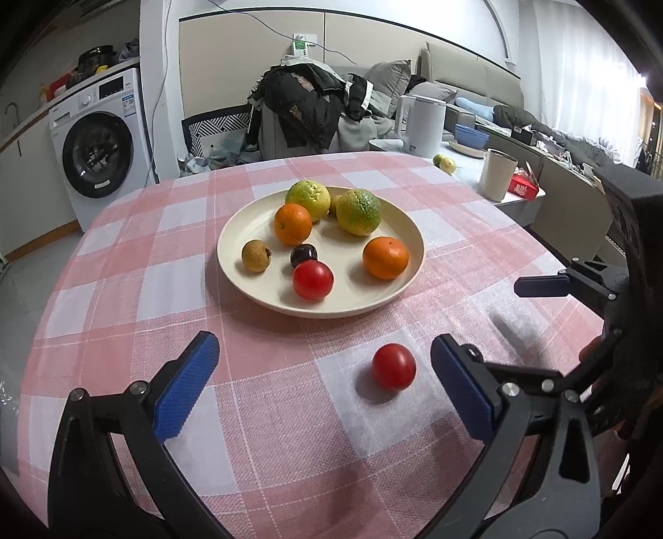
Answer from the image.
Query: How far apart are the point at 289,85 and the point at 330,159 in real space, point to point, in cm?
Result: 73.4 cm
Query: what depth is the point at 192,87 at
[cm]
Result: 126.9 cm
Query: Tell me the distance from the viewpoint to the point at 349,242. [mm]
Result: 266 mm
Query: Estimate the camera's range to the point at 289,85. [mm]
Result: 923 mm
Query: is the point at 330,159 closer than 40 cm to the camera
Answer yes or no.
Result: no
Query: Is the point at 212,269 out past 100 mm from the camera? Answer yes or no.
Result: yes
